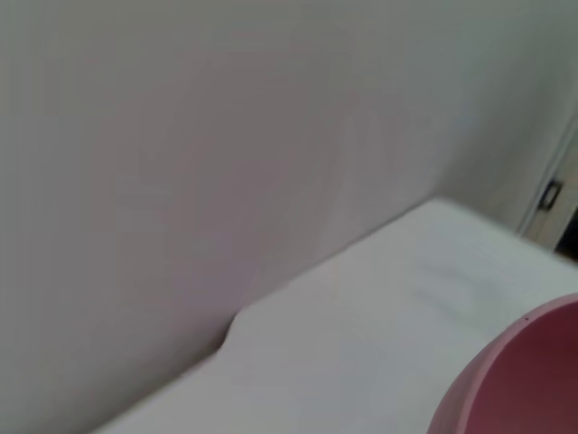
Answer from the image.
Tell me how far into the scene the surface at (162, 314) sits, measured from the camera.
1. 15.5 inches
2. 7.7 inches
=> 1
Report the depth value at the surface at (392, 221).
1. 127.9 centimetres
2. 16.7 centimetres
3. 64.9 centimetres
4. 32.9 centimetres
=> 3
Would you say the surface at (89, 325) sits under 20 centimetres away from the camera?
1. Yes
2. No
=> 2
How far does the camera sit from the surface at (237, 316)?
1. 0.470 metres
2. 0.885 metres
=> 1
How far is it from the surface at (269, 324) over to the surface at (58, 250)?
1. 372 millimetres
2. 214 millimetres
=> 2
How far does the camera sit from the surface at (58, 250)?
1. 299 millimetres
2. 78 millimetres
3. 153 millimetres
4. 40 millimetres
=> 1
